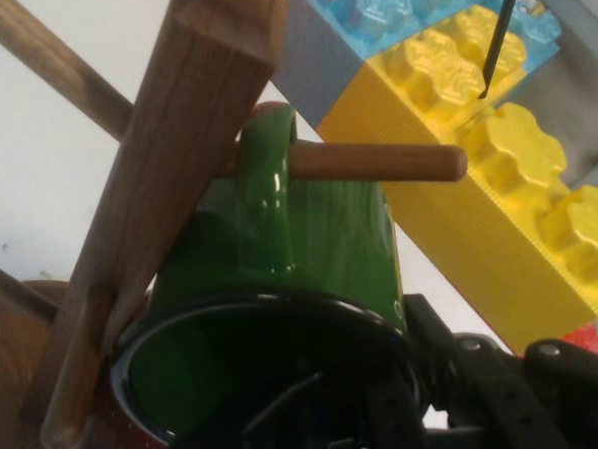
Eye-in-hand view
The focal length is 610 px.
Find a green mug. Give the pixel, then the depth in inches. (310, 250), 6.2 inches
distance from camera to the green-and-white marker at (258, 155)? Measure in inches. not in this picture
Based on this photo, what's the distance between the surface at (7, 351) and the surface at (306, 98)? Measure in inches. approx. 25.9 inches
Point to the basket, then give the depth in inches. not visible
